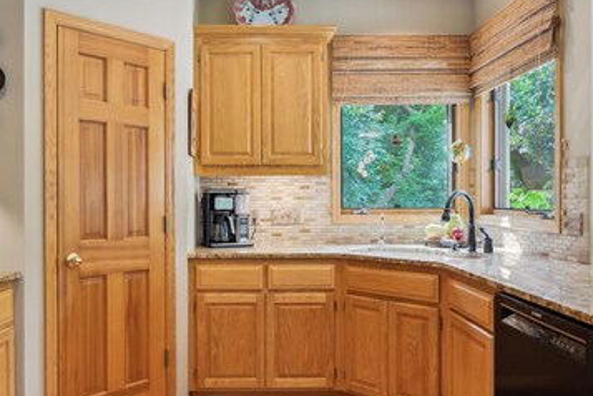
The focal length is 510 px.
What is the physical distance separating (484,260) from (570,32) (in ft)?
3.90

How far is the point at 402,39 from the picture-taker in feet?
12.1

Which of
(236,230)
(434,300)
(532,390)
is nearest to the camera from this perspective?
(532,390)

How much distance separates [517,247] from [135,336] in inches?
87.4

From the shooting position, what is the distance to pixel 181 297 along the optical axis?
294 centimetres

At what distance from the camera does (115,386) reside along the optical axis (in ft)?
8.56

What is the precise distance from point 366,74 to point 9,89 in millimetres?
2313

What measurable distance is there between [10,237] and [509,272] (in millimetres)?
2224

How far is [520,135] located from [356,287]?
138 centimetres

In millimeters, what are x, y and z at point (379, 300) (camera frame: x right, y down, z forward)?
(464, 579, 2942)

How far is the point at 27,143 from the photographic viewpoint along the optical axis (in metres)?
2.28

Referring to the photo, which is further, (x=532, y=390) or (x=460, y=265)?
(x=460, y=265)

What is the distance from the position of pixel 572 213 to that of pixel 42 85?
2579mm

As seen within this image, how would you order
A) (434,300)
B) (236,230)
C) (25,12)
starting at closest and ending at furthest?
(25,12) → (434,300) → (236,230)

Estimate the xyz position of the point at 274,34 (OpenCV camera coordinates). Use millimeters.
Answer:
(-147, -1063, 3337)

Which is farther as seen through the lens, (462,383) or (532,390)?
(462,383)

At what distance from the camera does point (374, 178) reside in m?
3.79

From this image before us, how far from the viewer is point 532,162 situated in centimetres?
313

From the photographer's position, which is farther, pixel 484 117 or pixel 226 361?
pixel 484 117

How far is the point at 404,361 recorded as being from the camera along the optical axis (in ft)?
9.30

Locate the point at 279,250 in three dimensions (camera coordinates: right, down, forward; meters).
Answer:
(-0.11, 0.33, 3.22)

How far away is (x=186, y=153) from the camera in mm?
3023

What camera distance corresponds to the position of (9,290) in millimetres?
2218
